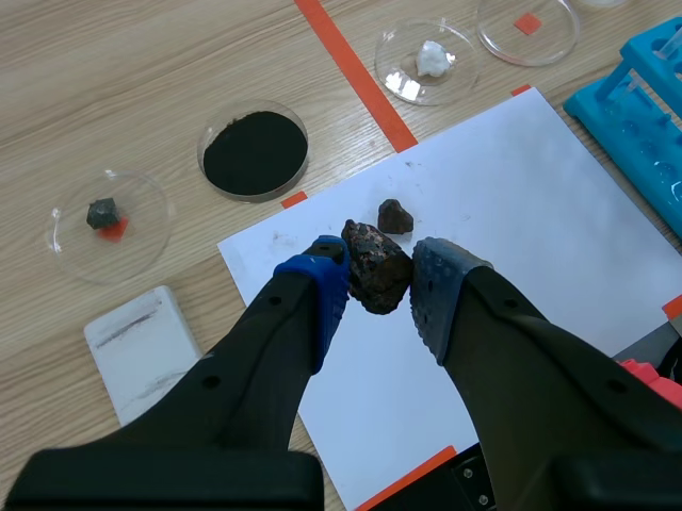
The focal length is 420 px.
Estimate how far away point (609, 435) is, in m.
0.066
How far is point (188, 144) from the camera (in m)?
0.339
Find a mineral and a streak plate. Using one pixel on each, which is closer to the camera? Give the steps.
Mineral: pixel (376, 274), depth ≈ 13.2 cm
Streak plate: pixel (143, 356), depth ≈ 27.2 cm
Comparison: 13.2 < 27.2
Closer to the camera: mineral
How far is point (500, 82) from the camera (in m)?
0.357
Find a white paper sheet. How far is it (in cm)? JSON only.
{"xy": [554, 245], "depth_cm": 30.9}
